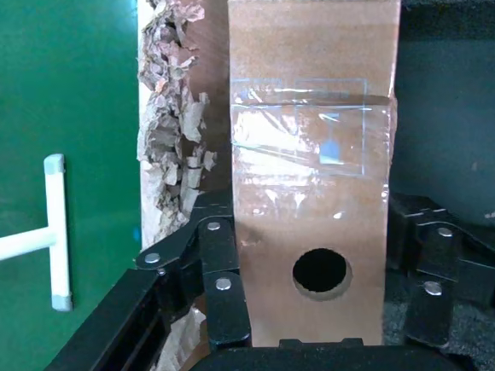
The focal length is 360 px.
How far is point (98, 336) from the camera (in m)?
0.080
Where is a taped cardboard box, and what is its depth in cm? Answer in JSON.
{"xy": [313, 46], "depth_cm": 11.3}
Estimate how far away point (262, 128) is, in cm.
11.9
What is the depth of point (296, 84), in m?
0.115
